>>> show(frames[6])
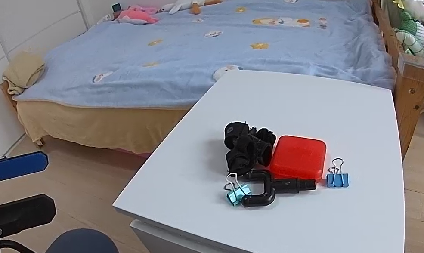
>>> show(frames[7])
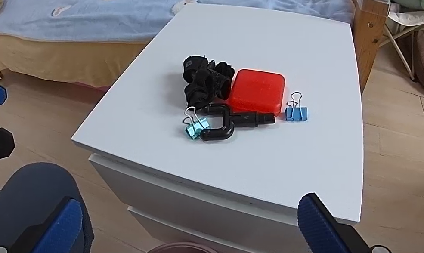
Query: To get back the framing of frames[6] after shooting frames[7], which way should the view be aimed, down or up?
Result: Up.
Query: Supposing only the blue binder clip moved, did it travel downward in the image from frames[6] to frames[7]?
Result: No.
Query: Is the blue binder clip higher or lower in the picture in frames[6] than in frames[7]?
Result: Lower.
